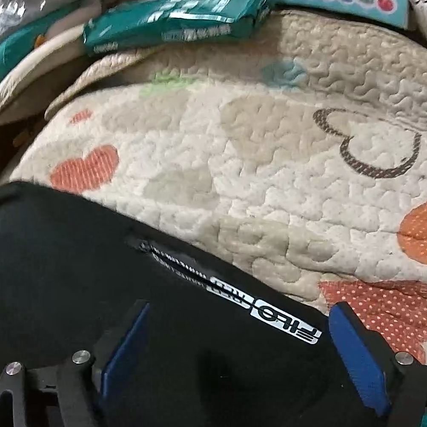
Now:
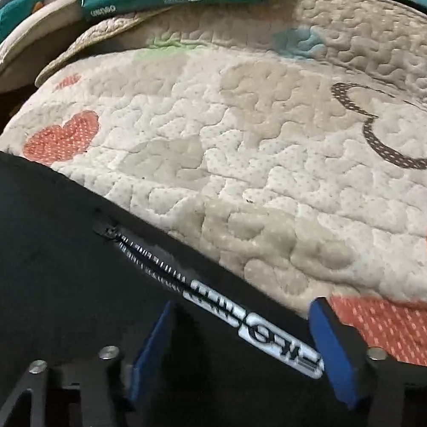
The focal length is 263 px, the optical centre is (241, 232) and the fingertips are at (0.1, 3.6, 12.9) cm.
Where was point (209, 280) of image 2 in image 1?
[224, 276]
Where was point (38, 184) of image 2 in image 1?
[68, 209]
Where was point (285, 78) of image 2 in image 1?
[274, 110]
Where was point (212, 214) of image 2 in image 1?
[226, 227]
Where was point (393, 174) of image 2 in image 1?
[367, 184]
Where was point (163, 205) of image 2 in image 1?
[186, 223]
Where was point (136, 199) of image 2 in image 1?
[164, 219]
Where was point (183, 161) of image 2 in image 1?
[197, 187]
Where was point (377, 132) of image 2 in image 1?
[352, 151]
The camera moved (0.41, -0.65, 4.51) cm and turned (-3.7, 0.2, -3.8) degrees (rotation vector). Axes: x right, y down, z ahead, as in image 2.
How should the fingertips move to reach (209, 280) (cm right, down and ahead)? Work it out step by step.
In image 1: (224, 276)
Lens distortion: small
With the camera's turn undone = (224, 276) rotated by (3.7, -0.2, 3.8) degrees = (221, 257)
Parallax in y = 257 − 280 = -23 px
Pixels from centre = 257 − 232 = 25 px
Depth = (focal length × move down − pixels from centre × move ahead) ÷ parallax = (263 × (-0.65) − 25 × 4.51) ÷ (-23) = (-170.95 − 112.75) ÷ (-23) = -283.7 ÷ (-23) = 12.3 cm
Right of the camera = (x − centre x) × depth ÷ focal length = (209 − 241) × 12.3 ÷ 263 = -1.5 cm
Down from the camera = (y − centre y) × depth ÷ focal length = (280 − 232) × 12.3 ÷ 263 = 2.2 cm
From the fingertips = (right, down, depth) − fingertips = (-1.5, 2.2, 12.3) − (0.1, 3.6, 12.9) = (-1.6, -1.4, -0.6) cm
Is that point where the fingertips would close? maybe
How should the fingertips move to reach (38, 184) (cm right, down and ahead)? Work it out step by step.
In image 1: (68, 209)
Lens distortion: too large to triangulate
Estimated depth ≈ 16.1 cm
Right of the camera ≈ -16.3 cm
Down from the camera ≈ -3.8 cm
From the fingertips = (right, down, depth) − fingertips = (-16.3, -3.8, 16.1) − (0.1, 3.6, 12.9) = (-16.4, -7.4, 3.2) cm
Is that point where the fingertips would close? no
